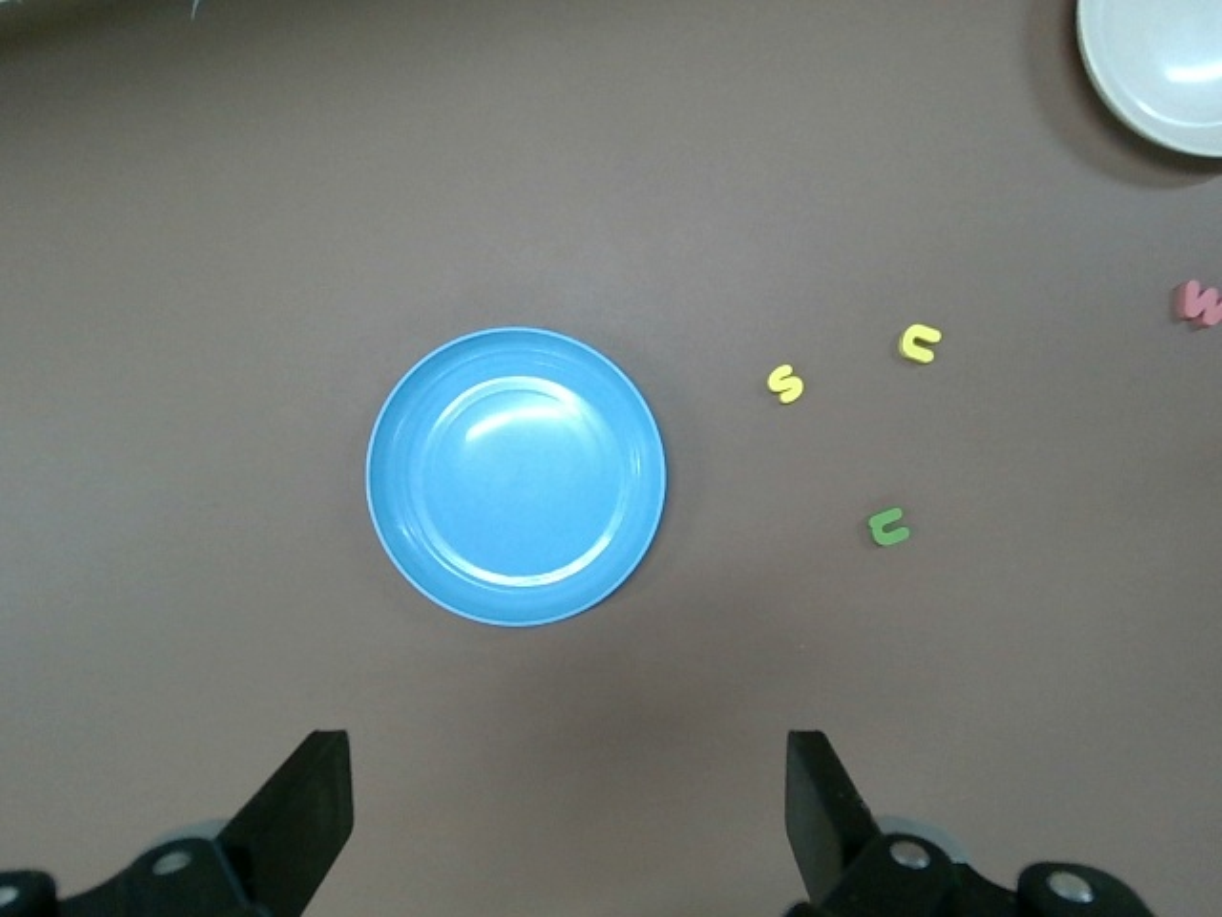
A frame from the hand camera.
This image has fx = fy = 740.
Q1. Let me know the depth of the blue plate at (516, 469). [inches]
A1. 20.0 in

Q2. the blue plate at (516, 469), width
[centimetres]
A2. 19.7 cm

